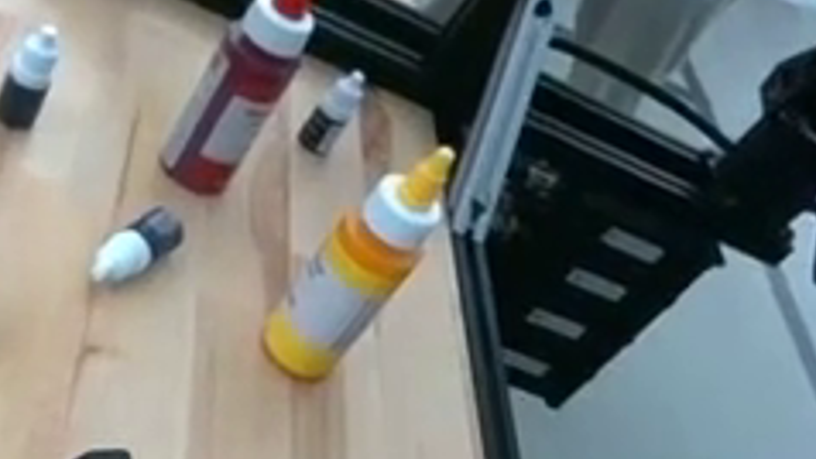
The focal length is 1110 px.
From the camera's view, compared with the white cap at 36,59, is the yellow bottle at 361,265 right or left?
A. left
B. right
B
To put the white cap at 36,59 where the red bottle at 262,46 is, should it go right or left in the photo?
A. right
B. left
A
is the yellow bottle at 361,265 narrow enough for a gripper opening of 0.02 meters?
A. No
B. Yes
A
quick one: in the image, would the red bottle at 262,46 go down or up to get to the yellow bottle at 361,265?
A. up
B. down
B
